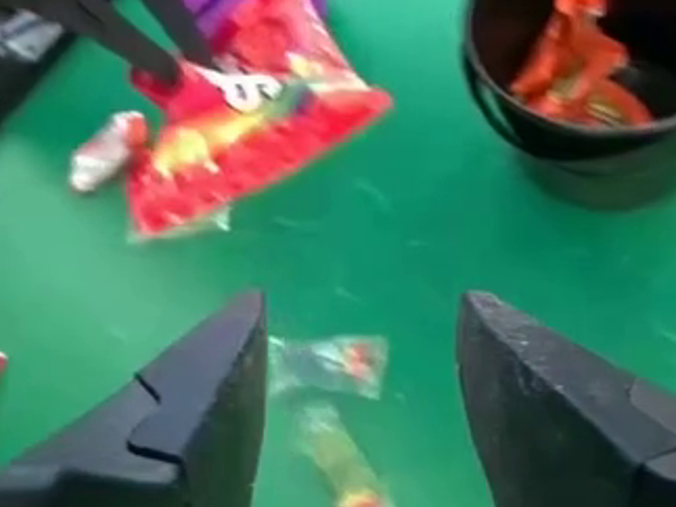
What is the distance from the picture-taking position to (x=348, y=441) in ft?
1.296

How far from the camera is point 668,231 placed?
39.0 cm

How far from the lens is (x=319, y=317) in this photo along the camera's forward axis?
433 millimetres

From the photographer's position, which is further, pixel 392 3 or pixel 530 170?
pixel 392 3

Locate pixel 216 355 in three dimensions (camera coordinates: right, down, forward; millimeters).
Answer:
(-14, 12, 81)

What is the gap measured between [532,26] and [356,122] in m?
0.255

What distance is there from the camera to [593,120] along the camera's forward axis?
0.408 metres

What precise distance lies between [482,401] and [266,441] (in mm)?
333

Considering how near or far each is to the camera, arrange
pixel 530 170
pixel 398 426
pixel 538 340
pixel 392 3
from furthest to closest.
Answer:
pixel 392 3, pixel 530 170, pixel 398 426, pixel 538 340

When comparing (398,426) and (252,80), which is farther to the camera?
(398,426)

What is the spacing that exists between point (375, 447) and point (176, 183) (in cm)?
24.4

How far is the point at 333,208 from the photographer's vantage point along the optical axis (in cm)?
46.1

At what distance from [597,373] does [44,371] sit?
18.56 inches

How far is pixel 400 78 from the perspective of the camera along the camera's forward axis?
0.487m

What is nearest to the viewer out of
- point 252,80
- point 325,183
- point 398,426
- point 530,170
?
point 252,80

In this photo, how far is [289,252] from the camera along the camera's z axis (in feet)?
1.503

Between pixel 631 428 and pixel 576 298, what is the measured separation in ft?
1.121

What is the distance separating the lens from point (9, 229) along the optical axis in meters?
0.544

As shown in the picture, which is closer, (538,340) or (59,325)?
(538,340)

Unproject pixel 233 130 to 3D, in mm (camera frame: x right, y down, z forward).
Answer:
(-30, -36, 195)

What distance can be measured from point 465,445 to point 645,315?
120mm

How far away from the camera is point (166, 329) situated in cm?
46.3

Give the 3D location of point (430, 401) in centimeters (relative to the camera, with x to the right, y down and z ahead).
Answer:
(5.2, 8.3, 39.3)
